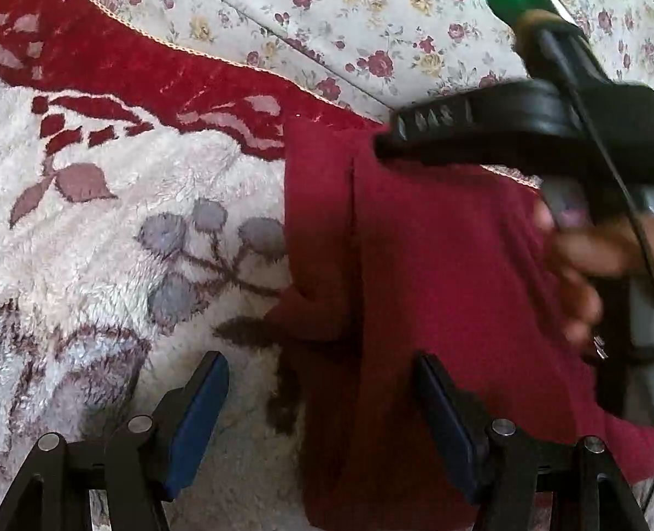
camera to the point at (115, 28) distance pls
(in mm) The distance between the lens and the point at (115, 28) is 209 millimeters.
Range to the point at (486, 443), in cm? The camera is separated from the point at (486, 443) by 6.6 centimeters.
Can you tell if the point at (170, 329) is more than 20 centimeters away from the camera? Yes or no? no
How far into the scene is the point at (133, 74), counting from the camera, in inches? In this image, the depth of the point at (133, 74) is roughly 8.5 inches.
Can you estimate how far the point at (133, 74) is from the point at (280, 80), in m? The distance from the point at (280, 80) to the point at (133, 74) is 0.131 meters.
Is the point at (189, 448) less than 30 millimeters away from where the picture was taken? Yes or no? no
